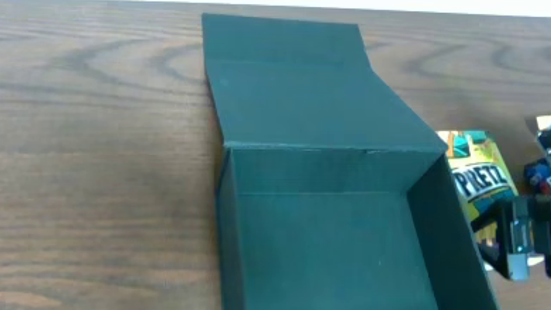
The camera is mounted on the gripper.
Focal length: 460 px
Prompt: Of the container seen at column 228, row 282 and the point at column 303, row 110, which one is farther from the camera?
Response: It's the point at column 303, row 110.

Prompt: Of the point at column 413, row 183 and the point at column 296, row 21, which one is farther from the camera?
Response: It's the point at column 296, row 21.

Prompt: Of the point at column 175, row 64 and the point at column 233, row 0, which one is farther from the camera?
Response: It's the point at column 233, row 0.

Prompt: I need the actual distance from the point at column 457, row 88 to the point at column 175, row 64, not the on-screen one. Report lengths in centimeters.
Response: Close to 34.6 cm.

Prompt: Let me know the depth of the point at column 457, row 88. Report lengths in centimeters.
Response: Somewhere near 58.5 cm.

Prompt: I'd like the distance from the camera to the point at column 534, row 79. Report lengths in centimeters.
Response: About 63.0 cm.

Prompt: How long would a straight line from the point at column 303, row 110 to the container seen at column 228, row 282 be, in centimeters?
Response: Best guess: 17.8 cm.

